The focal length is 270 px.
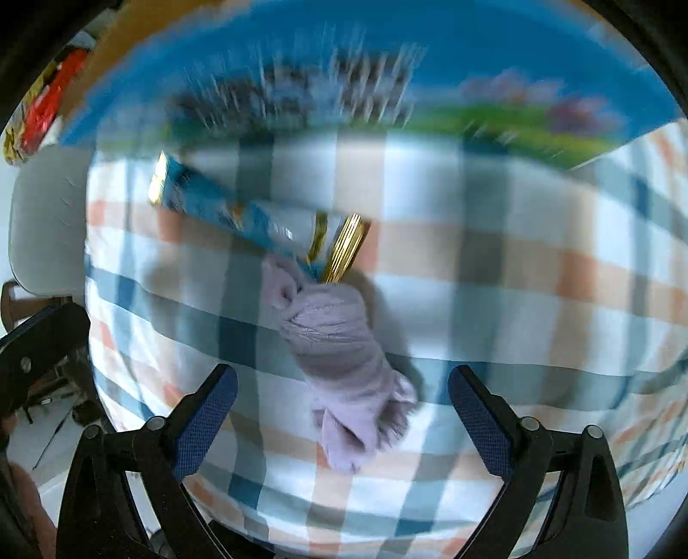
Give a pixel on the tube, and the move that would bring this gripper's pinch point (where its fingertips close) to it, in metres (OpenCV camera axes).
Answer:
[258, 219], offset (-0.053, -0.081, 0.024)

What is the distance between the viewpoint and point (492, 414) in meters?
0.07

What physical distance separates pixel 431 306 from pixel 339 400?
7.3cm

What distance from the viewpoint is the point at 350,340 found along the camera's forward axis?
0.13m

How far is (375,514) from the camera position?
0.16 meters

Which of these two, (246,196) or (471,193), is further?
(246,196)

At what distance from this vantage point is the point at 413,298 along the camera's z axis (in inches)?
5.86

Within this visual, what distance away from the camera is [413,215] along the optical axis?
14.5cm

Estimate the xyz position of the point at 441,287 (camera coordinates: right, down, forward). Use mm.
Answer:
(56, -2, 144)

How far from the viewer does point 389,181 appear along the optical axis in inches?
5.70

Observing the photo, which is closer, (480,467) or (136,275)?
(480,467)

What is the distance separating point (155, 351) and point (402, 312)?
0.22 m

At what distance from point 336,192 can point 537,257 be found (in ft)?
0.43

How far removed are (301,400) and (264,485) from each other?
10.6 cm

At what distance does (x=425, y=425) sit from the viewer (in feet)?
0.50

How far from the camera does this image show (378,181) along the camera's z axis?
0.15 meters

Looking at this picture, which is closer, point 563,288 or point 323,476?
point 563,288

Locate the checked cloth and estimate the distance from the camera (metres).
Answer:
[516, 301], 0.133 metres

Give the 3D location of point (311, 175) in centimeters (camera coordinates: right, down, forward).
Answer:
(-1.9, -7.4, 15.5)
